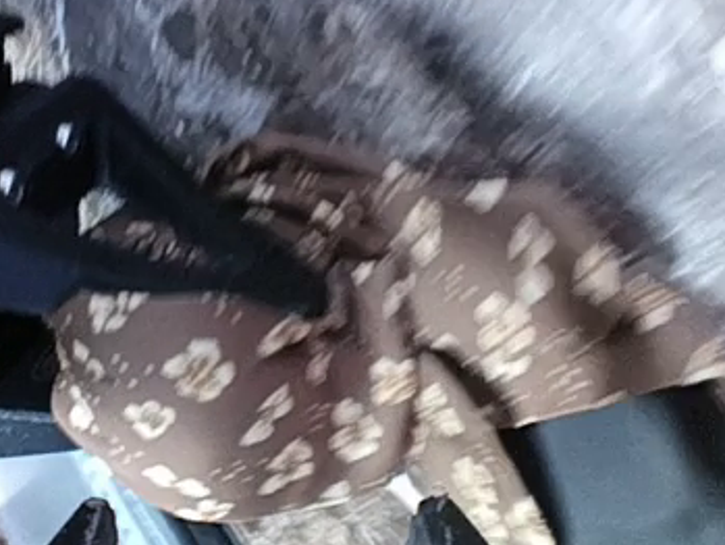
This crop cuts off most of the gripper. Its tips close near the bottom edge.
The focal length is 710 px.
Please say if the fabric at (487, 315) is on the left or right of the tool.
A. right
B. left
A
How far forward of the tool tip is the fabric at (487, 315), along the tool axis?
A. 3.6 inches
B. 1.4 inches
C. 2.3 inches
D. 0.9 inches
B
